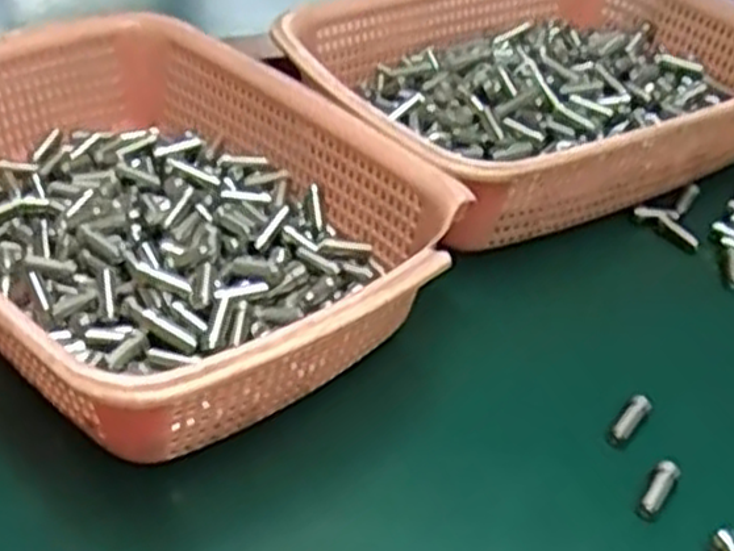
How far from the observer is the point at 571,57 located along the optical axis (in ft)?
2.015

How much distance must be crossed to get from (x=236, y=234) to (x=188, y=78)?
13.8 cm

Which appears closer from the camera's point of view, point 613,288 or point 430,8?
point 613,288

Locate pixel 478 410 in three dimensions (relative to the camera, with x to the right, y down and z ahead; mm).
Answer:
(50, 61, 426)

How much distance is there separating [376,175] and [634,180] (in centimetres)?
15.7

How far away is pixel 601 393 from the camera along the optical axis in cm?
44.5

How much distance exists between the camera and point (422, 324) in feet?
1.531

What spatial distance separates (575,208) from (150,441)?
0.926ft

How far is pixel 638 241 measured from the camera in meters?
0.559

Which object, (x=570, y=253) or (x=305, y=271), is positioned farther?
(x=570, y=253)

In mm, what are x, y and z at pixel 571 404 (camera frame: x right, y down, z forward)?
(93, 59, 439)

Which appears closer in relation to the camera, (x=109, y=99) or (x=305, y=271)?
(x=305, y=271)

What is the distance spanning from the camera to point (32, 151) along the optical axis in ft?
1.800

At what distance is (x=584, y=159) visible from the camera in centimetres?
50.4

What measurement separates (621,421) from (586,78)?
24.9 centimetres

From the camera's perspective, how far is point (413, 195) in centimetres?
47.1

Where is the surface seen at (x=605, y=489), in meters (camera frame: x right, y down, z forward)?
(0.101, 0.091, 0.406)

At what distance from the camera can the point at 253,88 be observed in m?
0.535

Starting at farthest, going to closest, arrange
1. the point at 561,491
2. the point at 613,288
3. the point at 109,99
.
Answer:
the point at 109,99 → the point at 613,288 → the point at 561,491

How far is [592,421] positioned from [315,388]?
12.6 cm

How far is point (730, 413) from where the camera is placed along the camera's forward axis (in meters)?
0.450

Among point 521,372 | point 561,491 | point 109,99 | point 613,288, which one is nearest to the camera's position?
point 561,491

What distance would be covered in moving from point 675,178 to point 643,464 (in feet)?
0.718
